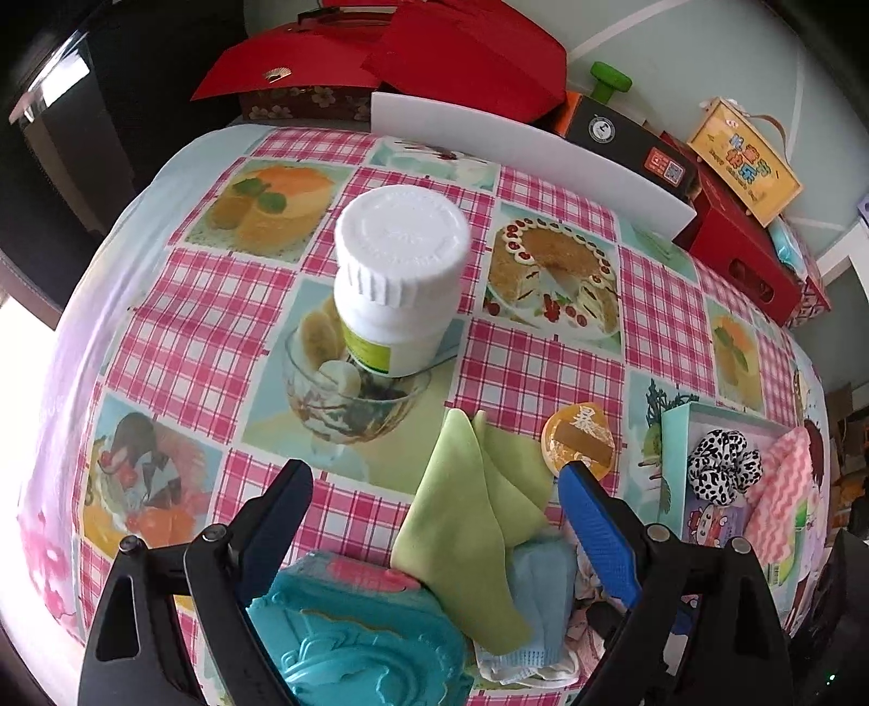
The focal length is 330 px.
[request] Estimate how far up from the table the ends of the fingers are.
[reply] 5.6 cm
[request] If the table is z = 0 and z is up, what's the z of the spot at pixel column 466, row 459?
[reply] 1.8 cm
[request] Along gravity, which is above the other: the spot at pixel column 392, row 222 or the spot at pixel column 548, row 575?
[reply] The spot at pixel column 392, row 222
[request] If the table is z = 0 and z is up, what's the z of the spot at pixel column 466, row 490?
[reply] 2.1 cm
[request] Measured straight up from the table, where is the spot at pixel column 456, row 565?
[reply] 3.4 cm
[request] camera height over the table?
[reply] 18.9 cm
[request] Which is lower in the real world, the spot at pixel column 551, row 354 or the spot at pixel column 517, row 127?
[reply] The spot at pixel column 551, row 354
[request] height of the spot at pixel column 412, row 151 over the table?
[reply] 0.0 cm
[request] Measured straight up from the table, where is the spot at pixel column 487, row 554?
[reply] 2.9 cm
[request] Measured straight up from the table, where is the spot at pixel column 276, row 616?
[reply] 8.7 cm
